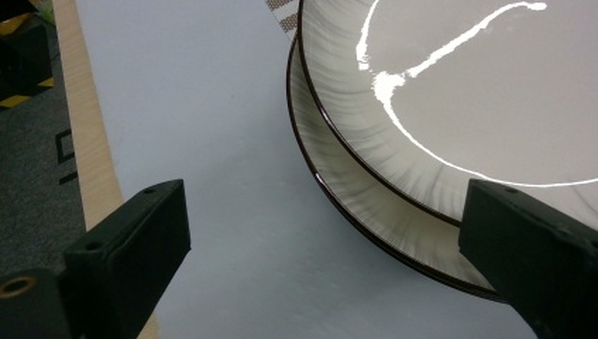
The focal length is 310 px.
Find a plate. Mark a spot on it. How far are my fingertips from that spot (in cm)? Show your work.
Where the fingertips would meet: at (326, 187), depth ≈ 11.2 cm
Plate: at (412, 235), depth ≈ 11.1 cm
Ahead = object depth - fingertip depth = 11.1 - 11.2 = -0.1 cm
Right of the fingertips ≈ 3.1 cm
Down from the fingertips ≈ 1.7 cm
Total distance = √(ahead² + right² + down²) = √((-0.1)² + 3.1² + 1.7²) = 3.5 cm
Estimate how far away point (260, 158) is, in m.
0.166
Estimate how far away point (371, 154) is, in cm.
13.7
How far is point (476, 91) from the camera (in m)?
0.152
